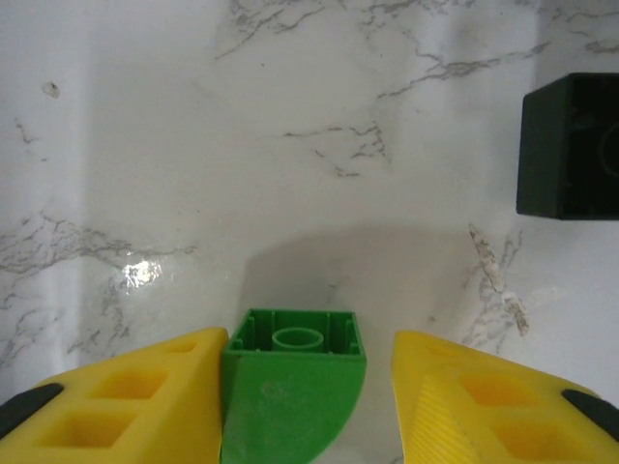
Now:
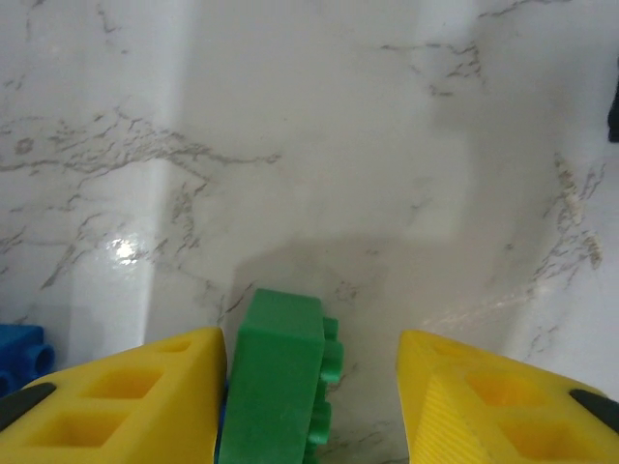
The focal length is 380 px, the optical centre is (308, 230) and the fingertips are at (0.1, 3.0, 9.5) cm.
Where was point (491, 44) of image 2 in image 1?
[393, 123]
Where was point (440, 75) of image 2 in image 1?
[345, 157]
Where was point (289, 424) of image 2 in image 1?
out of view
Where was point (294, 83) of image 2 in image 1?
[203, 176]
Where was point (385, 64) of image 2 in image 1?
[289, 150]
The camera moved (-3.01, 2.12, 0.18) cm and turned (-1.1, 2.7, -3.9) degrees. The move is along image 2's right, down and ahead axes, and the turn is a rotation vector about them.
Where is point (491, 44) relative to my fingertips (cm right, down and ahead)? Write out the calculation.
In image 1: (393, 123)
Lens distortion: small
Corrected for the turn = (393, 123) rotated by (1.1, -2.7, 3.9) degrees = (382, 122)
Parallax in x = 382 - 491 = -109 px
Pixels from centre = 382 - 308 = 74 px
Depth = (focal length · move right - pixels from centre · move ahead) / parallax = (380 · (-3.01) - 74 · 0.18) / (-109) = (-1143.8 - 13.32) / (-109) = -1157.12 / (-109) = 10.6 cm
Right of the camera = (x - centre x) · depth / focal length = (491 - 308) · 10.6 / 380 = 5.1 cm
Down from the camera = (y - centre y) · depth / focal length = (44 - 230) · 10.6 / 380 = -5.2 cm
From the fingertips = (right, down, depth) - fingertips = (5.1, -5.2, 10.6) - (0.1, 3.0, 9.5) = (5.0, -8.2, 1.1) cm
Between the fingers? no
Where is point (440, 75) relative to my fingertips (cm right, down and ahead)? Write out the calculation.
In image 1: (345, 157)
Lens distortion: small
Corrected for the turn = (345, 157) rotated by (1.1, -2.7, 3.9) degrees = (332, 152)
Parallax in x = 332 - 440 = -108 px
Pixels from centre = 332 - 308 = 24 px
Depth = (focal length · move right - pixels from centre · move ahead) / parallax = (380 · (-3.01) - 24 · 0.18) / (-108) = (-1143.8 - 4.32) / (-108) = -1148.12 / (-108) = 10.6 cm
Right of the camera = (x - centre x) · depth / focal length = (440 - 308) · 10.6 / 380 = 3.7 cm
Down from the camera = (y - centre y) · depth / focal length = (75 - 230) · 10.6 / 380 = -4.3 cm
From the fingertips = (right, down, depth) - fingertips = (3.7, -4.3, 10.6) - (0.1, 3.0, 9.5) = (3.6, -7.3, 1.1) cm
Between the fingers? no
